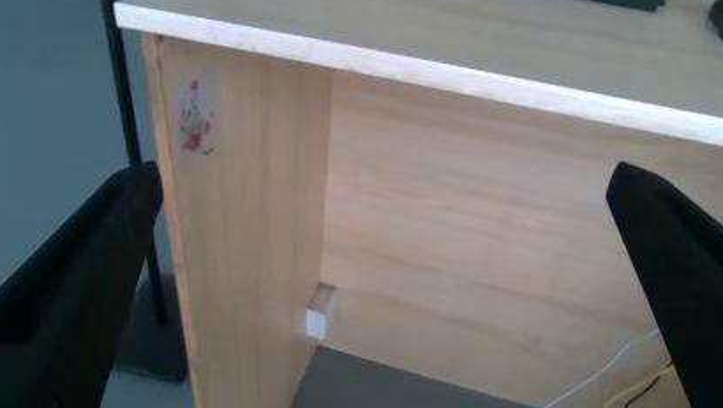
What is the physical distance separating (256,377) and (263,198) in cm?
33.0

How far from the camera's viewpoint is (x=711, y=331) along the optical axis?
94mm

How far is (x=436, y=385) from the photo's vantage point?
3.873ft

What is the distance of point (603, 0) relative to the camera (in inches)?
18.76

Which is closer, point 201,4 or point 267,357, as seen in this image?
point 201,4

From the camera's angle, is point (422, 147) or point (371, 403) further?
point (371, 403)

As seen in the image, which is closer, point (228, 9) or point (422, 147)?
point (228, 9)

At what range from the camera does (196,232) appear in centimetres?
55.0

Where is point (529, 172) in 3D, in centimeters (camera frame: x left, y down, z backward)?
(-25.0, -4.6, -87.5)

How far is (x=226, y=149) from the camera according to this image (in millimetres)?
563

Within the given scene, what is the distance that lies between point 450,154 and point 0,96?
5.481ft

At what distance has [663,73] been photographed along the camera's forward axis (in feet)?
1.250

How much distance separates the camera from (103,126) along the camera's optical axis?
1765 millimetres

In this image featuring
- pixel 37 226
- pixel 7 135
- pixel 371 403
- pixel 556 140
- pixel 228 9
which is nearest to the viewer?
pixel 228 9

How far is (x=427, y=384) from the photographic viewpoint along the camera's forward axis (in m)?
1.183

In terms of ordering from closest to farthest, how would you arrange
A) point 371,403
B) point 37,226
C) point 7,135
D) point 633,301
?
point 633,301 → point 371,403 → point 37,226 → point 7,135

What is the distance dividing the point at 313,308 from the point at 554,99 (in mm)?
792

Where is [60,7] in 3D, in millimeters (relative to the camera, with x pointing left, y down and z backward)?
(1221, -789, -2271)

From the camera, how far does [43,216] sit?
149.1cm

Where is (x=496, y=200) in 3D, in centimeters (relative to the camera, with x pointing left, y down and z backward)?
(-20.9, -0.4, -91.8)

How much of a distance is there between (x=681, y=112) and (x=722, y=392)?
11.74 inches

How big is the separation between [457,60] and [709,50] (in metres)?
0.194

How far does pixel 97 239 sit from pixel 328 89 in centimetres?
77.5
